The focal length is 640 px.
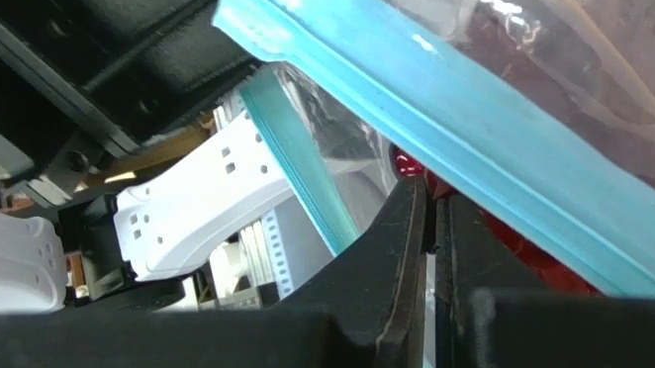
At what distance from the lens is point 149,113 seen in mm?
184

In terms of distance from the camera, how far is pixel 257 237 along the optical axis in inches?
33.41

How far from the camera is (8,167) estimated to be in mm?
181

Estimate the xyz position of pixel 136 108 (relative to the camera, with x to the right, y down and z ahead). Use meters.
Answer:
(-0.051, -0.021, 0.182)

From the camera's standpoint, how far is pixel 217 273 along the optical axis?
3.246 feet

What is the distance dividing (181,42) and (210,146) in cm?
23.4

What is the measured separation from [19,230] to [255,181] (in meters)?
0.15

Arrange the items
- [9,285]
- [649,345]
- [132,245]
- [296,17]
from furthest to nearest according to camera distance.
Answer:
[132,245] → [9,285] → [296,17] → [649,345]

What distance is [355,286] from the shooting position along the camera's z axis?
8.6 centimetres

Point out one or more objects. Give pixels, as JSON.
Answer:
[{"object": "strip", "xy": [480, 133]}]

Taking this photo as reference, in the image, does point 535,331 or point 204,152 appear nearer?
point 535,331

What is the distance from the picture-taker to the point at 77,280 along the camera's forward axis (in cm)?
49.1

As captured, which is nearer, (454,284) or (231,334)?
(231,334)

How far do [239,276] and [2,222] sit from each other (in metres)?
0.53

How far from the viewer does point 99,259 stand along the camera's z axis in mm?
482

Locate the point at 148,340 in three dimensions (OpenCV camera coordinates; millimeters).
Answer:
(-9, 8, 36)

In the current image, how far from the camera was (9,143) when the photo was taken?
174mm

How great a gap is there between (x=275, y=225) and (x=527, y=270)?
0.72 m
